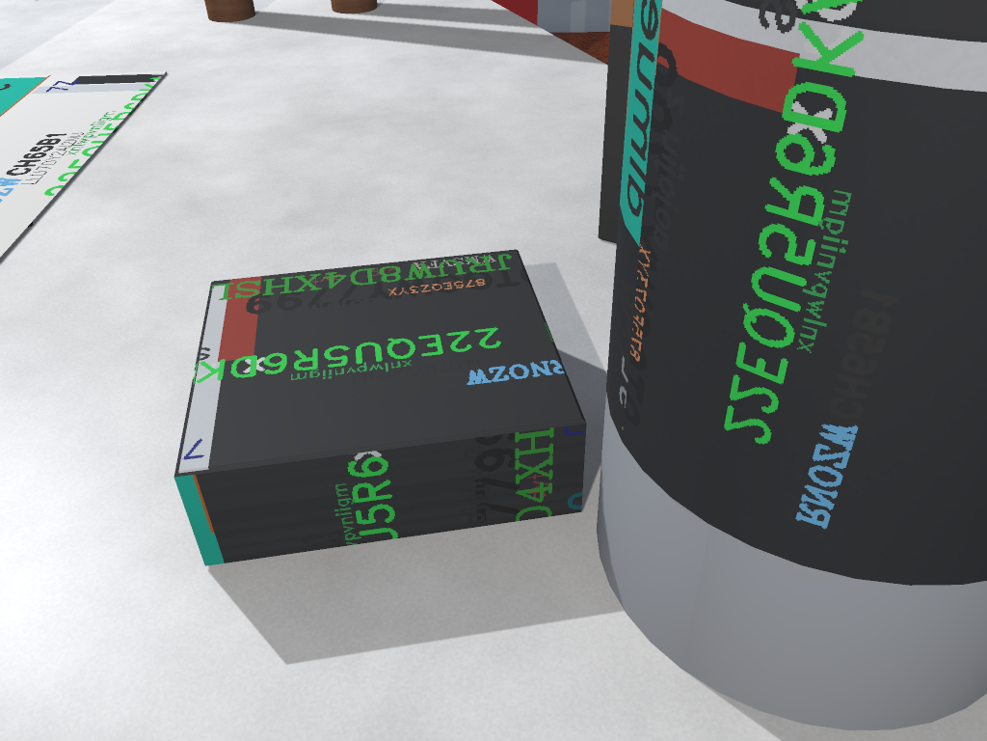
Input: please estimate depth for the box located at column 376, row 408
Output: 17.9 centimeters
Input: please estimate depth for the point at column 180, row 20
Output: 53.9 centimeters
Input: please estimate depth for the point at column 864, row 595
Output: 12.8 centimeters
